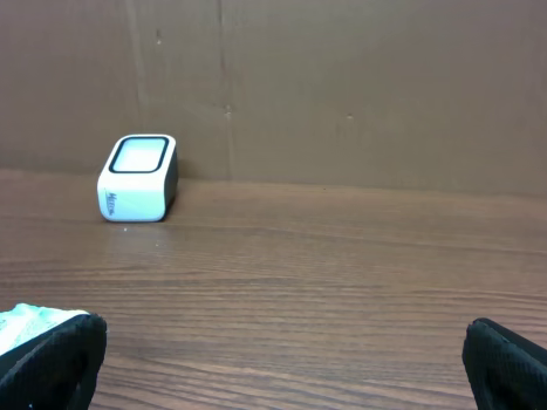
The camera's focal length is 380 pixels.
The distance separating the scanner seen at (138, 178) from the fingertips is 45 cm.
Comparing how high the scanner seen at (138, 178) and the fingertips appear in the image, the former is higher.
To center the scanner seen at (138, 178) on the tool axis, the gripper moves 19 cm to the left and 11 cm down.
